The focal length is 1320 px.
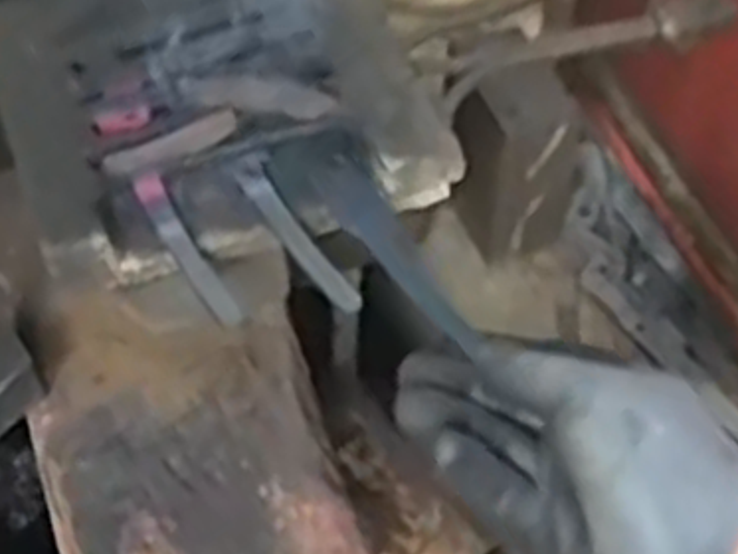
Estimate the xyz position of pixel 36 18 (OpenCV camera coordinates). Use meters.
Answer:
(-0.356, -0.277, 1.382)

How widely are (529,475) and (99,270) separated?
0.189 metres

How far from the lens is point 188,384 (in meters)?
0.557

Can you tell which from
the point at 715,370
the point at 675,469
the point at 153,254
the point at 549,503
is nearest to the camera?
the point at 675,469

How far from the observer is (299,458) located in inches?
21.20

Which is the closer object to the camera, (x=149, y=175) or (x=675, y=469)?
(x=675, y=469)

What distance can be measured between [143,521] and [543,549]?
158 millimetres

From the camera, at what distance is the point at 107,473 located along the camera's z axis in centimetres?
53.3

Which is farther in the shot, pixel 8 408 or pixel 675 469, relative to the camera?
pixel 8 408

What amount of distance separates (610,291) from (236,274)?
25.0cm

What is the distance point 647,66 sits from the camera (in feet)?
2.330

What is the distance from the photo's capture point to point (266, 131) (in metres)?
0.570

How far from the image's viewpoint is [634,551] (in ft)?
1.394

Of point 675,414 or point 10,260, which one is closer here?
point 675,414

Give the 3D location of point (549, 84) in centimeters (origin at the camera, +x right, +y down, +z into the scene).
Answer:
(9.3, -10.0, 68.8)

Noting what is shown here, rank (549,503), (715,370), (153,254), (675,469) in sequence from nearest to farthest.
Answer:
(675,469) < (549,503) < (153,254) < (715,370)

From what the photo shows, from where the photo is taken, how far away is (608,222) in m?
0.770

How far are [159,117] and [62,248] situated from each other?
96 mm

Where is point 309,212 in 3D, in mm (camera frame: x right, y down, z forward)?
(-25, -27, 562)

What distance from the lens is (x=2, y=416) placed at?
1.719 feet

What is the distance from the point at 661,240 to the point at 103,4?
85.3 cm

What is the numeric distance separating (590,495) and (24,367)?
0.768ft

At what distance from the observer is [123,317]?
57.6 centimetres
